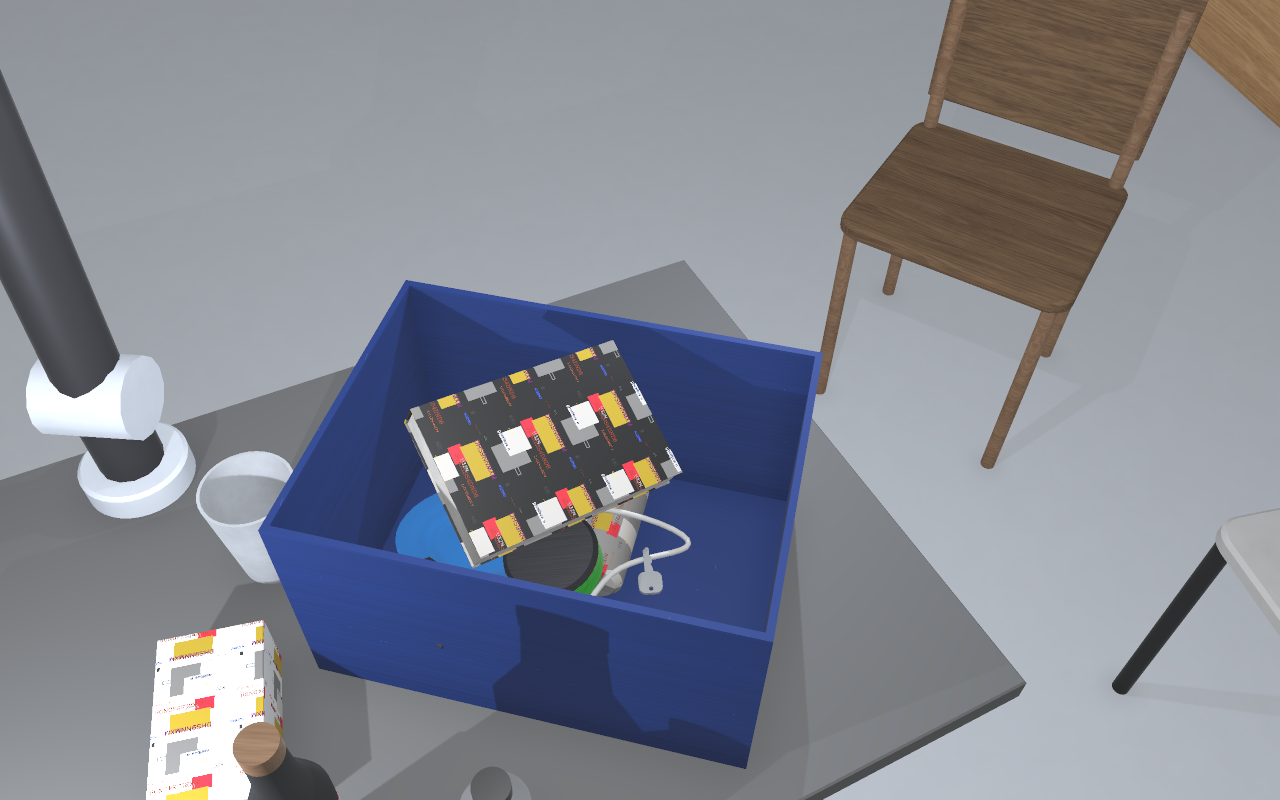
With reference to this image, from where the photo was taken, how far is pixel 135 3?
133.39 inches

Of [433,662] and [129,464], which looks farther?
[129,464]

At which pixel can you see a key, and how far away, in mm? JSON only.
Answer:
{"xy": [649, 577], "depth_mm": 919}

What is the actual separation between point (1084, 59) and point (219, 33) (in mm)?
2571

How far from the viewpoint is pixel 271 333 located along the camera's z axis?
2.38 metres

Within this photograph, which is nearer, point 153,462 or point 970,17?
point 153,462

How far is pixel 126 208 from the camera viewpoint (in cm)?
267.5

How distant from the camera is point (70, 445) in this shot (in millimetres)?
2149

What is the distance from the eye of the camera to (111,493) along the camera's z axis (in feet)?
3.47

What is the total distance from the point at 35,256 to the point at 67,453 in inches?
56.74

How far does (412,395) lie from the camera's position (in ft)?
3.48

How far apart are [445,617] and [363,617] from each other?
0.08m

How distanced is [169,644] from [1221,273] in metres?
2.52

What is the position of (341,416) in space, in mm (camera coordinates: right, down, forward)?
(-257, 14, 903)

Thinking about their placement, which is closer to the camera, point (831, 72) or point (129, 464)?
point (129, 464)

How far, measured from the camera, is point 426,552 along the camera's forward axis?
38.92 inches

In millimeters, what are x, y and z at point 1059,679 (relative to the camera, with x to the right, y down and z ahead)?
(731, 487, 1827)

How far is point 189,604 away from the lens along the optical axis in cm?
101.3
